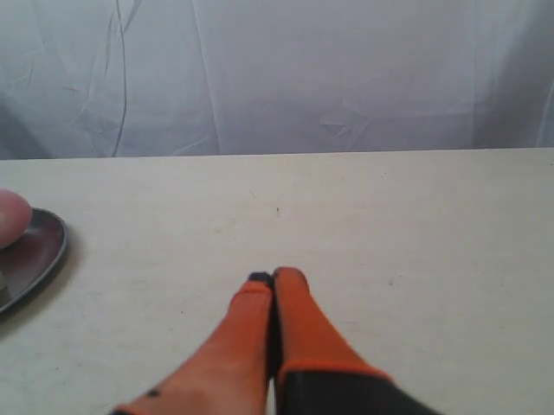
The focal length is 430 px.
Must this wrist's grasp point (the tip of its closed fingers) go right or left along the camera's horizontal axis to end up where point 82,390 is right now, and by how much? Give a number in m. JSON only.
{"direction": "left", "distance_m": 0.147}

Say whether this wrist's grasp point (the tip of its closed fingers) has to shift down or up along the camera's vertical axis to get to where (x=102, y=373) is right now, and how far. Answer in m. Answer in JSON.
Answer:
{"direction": "down", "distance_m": 0.113}

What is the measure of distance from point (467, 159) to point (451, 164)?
28mm

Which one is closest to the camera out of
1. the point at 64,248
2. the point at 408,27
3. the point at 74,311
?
the point at 74,311

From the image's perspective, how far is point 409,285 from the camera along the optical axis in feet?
1.289

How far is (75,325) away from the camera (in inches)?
15.38

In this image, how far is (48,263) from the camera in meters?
0.468

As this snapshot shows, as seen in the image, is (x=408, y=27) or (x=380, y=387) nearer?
(x=380, y=387)

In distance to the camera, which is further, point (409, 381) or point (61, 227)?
point (61, 227)

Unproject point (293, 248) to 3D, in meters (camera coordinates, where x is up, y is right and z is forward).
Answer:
(-0.063, 0.018, 0.460)

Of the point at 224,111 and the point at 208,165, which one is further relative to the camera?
the point at 224,111

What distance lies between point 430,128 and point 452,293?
1.398 feet

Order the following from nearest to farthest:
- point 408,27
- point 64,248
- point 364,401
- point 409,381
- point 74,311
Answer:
point 364,401
point 409,381
point 74,311
point 64,248
point 408,27

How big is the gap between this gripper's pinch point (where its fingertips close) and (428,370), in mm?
245

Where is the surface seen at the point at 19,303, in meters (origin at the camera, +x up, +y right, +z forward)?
(-0.111, -0.252, 0.423)

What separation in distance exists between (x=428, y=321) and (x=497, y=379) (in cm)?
6.5

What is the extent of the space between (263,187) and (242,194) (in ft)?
0.104

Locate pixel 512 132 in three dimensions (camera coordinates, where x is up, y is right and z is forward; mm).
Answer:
(96, 392, 715)

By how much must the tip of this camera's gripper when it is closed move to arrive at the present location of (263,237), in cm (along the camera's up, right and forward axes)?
(-2.2, -1.4, 36.5)

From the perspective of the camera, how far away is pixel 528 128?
70.6 centimetres

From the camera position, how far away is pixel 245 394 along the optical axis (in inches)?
2.47

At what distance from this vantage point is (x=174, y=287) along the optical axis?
0.424 metres

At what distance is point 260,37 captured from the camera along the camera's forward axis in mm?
720

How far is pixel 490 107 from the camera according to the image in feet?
2.292

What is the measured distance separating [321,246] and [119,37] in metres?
0.565

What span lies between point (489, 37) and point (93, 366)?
2.175 feet

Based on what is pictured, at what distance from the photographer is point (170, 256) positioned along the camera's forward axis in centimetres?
47.1
